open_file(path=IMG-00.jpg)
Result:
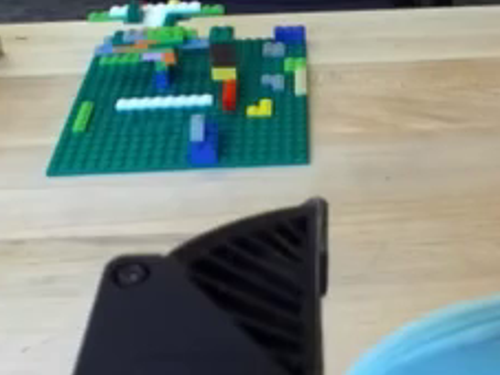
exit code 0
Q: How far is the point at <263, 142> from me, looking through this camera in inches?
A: 20.1 inches.
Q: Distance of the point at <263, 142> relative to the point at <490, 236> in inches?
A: 6.1 inches.
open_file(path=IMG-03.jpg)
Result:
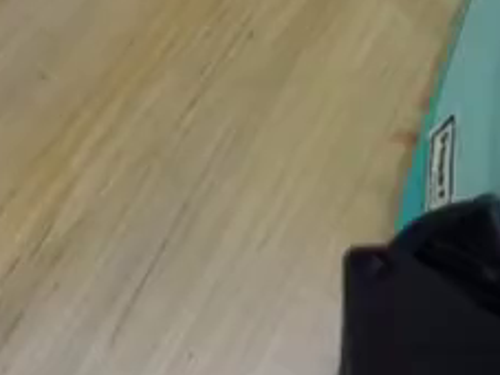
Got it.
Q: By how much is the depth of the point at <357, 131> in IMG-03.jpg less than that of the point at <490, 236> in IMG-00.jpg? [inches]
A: 5.4 inches.
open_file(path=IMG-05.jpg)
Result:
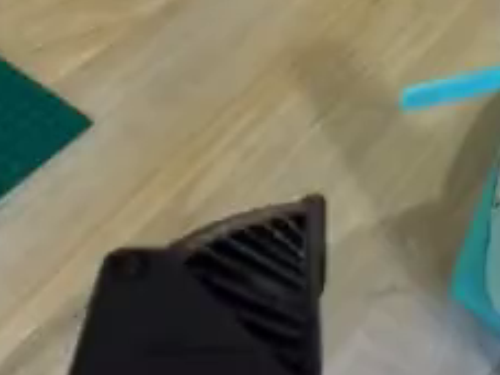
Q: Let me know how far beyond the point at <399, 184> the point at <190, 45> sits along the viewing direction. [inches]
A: 2.4 inches.
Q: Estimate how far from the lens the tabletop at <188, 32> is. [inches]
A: 15.2 inches.
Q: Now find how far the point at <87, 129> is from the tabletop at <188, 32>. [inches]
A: 2.8 inches.
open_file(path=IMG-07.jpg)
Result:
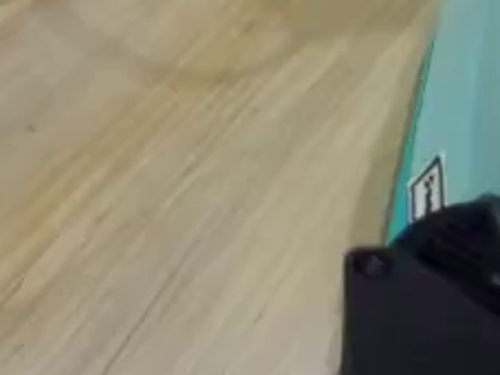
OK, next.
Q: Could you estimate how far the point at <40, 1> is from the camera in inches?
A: 13.6 inches.
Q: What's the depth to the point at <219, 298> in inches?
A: 10.3 inches.
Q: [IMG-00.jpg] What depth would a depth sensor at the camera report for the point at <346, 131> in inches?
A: 20.4 inches.
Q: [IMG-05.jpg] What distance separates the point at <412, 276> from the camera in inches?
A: 11.6 inches.
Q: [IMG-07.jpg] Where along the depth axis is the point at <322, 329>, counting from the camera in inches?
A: 10.0 inches.
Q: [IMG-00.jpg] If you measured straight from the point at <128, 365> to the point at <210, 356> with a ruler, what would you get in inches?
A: 0.5 inches.
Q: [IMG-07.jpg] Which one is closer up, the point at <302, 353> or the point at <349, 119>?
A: The point at <302, 353>.
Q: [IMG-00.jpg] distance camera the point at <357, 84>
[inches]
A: 22.1 inches.
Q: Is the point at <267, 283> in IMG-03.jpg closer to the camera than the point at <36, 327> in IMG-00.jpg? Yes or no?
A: Yes.
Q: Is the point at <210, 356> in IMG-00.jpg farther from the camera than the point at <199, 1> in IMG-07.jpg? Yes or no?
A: No.
